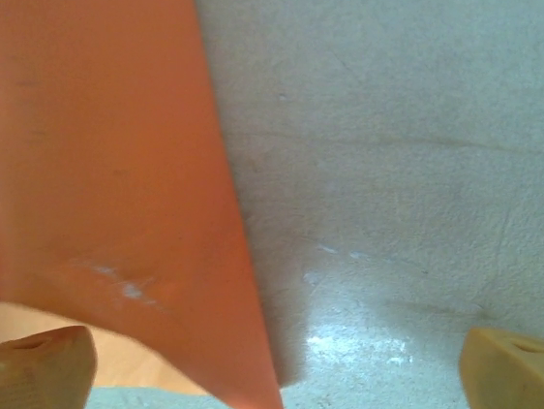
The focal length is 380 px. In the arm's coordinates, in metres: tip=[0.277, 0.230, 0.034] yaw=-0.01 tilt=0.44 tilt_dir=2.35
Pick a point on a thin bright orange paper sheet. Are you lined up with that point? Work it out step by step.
Thin bright orange paper sheet: at (105, 224)
Spot straight below the gripper: (301, 309)
Offset right in the picture ~ -0.050 m
Offset up in the picture ~ 0.026 m
Picture right, in the arm's axes = (cos(yaw), sin(yaw)) = (cos(-0.01), sin(-0.01)) = (1.000, -0.010)
Picture up, in the arm's axes = (-sin(yaw), cos(yaw)) = (0.010, 1.000)
Move = offset right * picture right + offset up * picture up = -0.050 * (1.000, -0.010) + 0.026 * (0.010, 1.000) = (-0.050, 0.026) m
Goal = tip + move = (0.277, 0.230) + (-0.050, 0.026) = (0.227, 0.256) m
Length of the move = sqrt((-0.050)**2 + 0.026**2) = 0.056 m
Lined up (within 0.02 m)? 0.056 >= 0.02, so no
